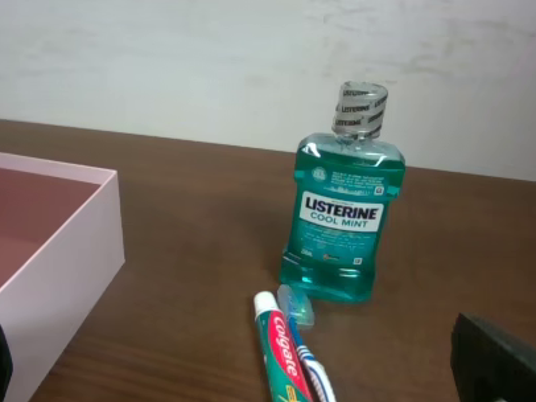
Would the hand remain short of the toothpaste tube at <292, 401> following a 8 inches forward move along its axis? no
From the wrist cam's point of view, where is the toothpaste tube at <292, 401> relative to the gripper's aim, horizontally and vertically? Reply in plain English. 1.8 inches to the right and 5.9 inches down in the gripper's own frame.
Figure out whether the teal mouthwash bottle at <351, 165> lies left or right of the hand. Tell me briefly. Right for the teal mouthwash bottle at <351, 165>.
Along the approach direction, how far must the gripper still advance to reach the teal mouthwash bottle at <351, 165>? Tell me briefly. Estimated 8.1 inches.
